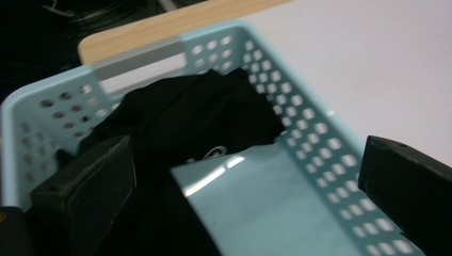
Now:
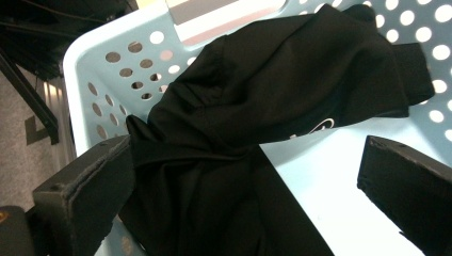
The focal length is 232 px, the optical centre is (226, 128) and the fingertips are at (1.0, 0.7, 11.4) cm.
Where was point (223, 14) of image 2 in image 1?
[138, 73]
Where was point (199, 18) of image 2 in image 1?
[121, 76]
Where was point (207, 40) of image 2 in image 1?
[126, 91]
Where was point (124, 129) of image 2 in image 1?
[52, 160]
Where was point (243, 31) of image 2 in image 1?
[153, 85]
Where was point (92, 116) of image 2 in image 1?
[21, 148]
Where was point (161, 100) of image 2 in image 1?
[88, 136]
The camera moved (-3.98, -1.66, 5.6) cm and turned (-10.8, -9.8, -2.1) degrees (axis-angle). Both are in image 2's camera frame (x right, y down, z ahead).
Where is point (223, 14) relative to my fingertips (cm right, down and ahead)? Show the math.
In image 1: (138, 73)
Lens distortion: small
With the camera's turn undone = (138, 73) rotated by (10.8, 9.8, 2.1) degrees = (180, 25)
Parallax in x = 180 - 223 = -43 px
Pixels from centre = 180 - 226 = -46 px
Depth = (focal length · move right - pixels from centre · move ahead) / parallax = (232 · (-3.98) - (-46) · 5.6) / (-43) = (-923.36 - (-257.6)) / (-43) = -665.76 / (-43) = 15.5 cm
Right of the camera = (x - centre x) · depth / focal length = (223 - 226) · 15.5 / 232 = -0.2 cm
Down from the camera = (y - centre y) · depth / focal length = (14 - 128) · 15.5 / 232 = -7.6 cm
Offset = (right, down, depth) - fingertips = (-0.2, -7.6, 15.5) - (1.0, 0.7, 11.4) = (-1.2, -8.3, 4.1) cm
Between the fingers? no
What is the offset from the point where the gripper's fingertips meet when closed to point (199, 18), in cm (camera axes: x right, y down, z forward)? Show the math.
In image 1: (121, 76)
Lens distortion: small
With the camera's turn undone = (121, 76) rotated by (10.8, 9.8, 2.1) degrees = (164, 29)
Parallax in x = 164 - 199 = -35 px
Pixels from centre = 164 - 226 = -62 px
Depth = (focal length · move right - pixels from centre · move ahead) / parallax = (232 · (-3.98) - (-62) · 5.6) / (-35) = (-923.36 - (-347.2)) / (-35) = -576.16 / (-35) = 16.5 cm
Right of the camera = (x - centre x) · depth / focal length = (199 - 226) · 16.5 / 232 = -1.9 cm
Down from the camera = (y - centre y) · depth / focal length = (18 - 128) · 16.5 / 232 = -7.8 cm
Offset = (right, down, depth) - fingertips = (-1.9, -7.8, 16.5) - (1.0, 0.7, 11.4) = (-2.9, -8.5, 5.1) cm
Between the fingers? no
